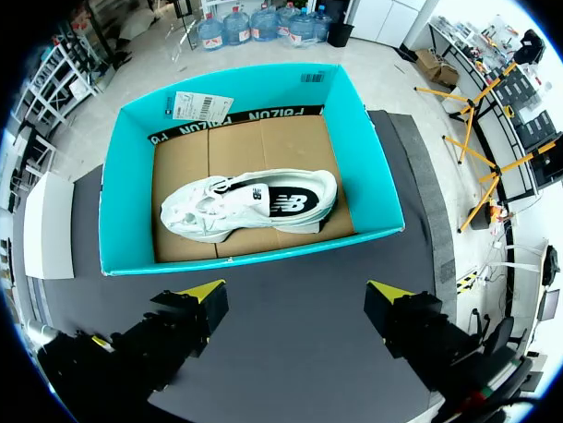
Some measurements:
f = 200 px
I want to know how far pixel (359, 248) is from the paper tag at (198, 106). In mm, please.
About 403 millimetres
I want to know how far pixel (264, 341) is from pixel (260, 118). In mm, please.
About 443 millimetres
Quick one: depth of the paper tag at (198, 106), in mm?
About 298 millimetres
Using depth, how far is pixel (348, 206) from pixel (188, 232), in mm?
About 282 millimetres
